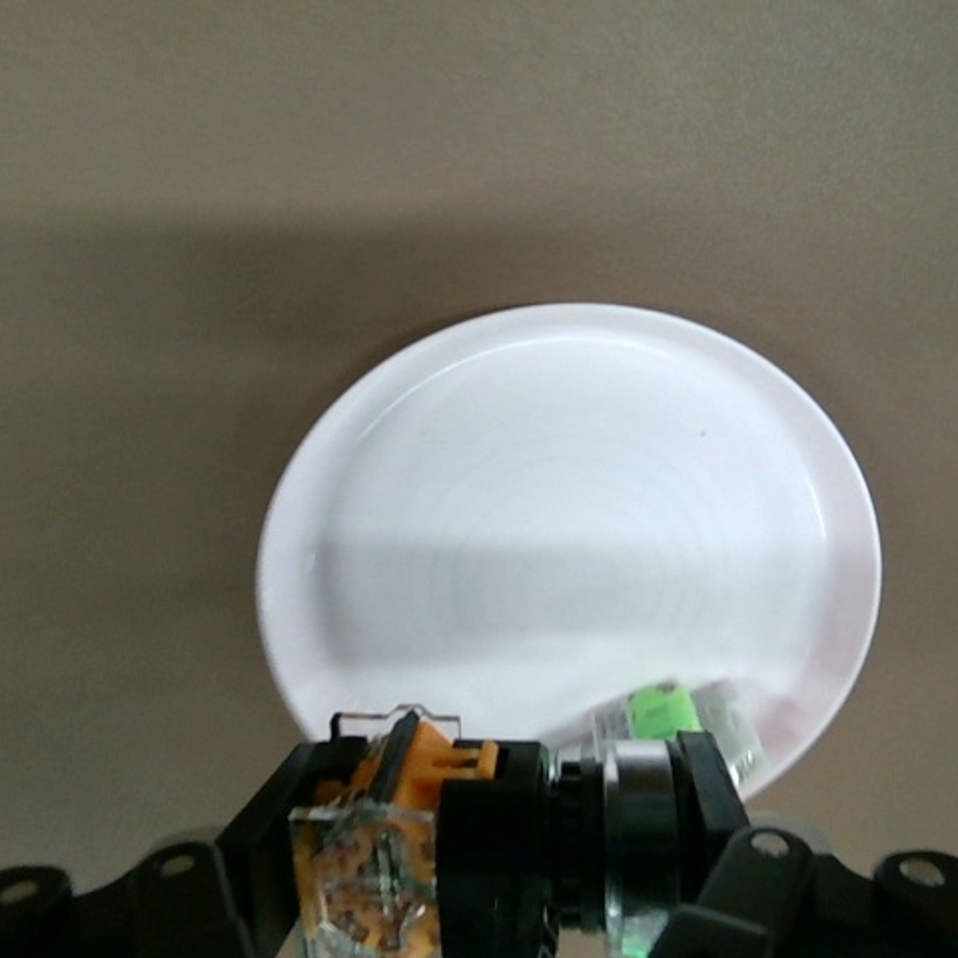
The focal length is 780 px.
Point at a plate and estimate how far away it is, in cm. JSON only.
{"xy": [569, 507], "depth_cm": 23.4}
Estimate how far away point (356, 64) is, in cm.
19.2
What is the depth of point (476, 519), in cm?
23.4
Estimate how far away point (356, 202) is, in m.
0.204
